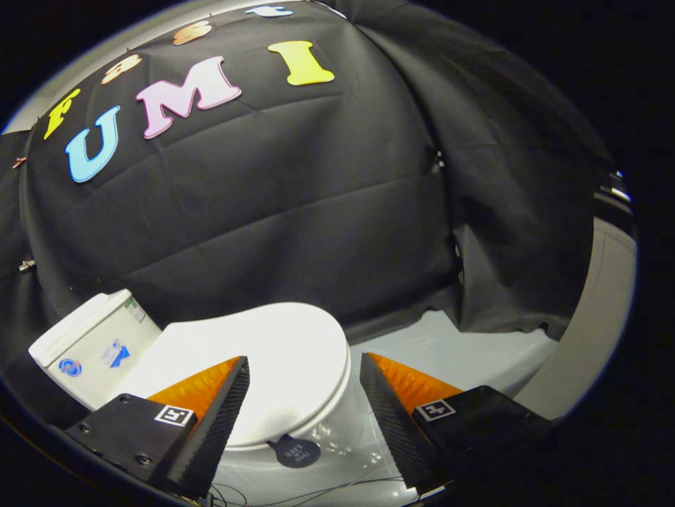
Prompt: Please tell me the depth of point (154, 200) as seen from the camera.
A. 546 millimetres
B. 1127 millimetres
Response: A

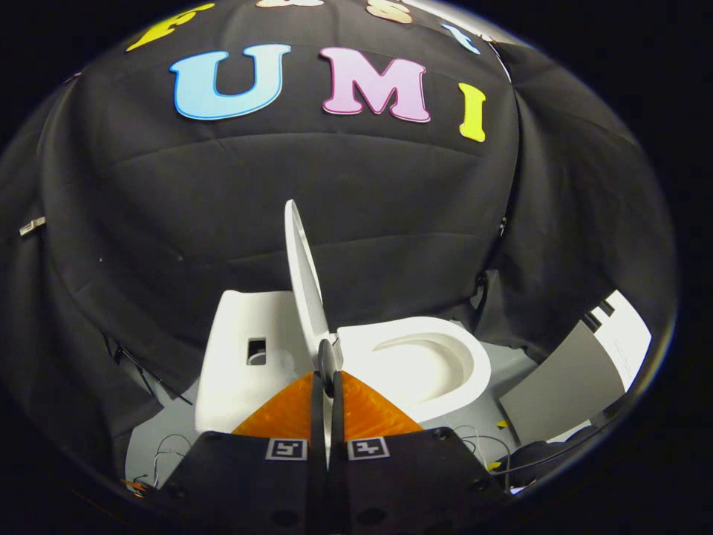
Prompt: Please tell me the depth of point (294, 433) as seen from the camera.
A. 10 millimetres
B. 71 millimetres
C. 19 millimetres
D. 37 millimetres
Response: B

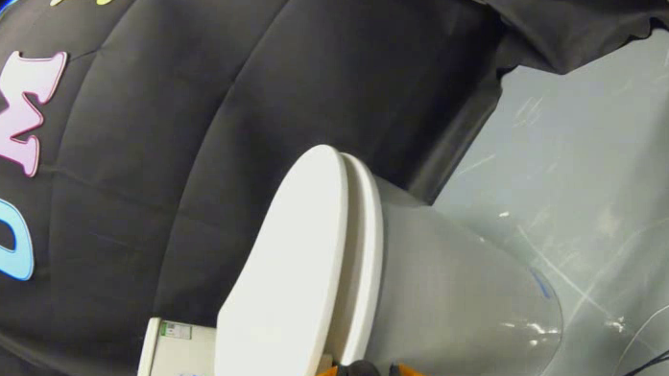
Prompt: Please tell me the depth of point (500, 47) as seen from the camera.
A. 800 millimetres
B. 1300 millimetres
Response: A

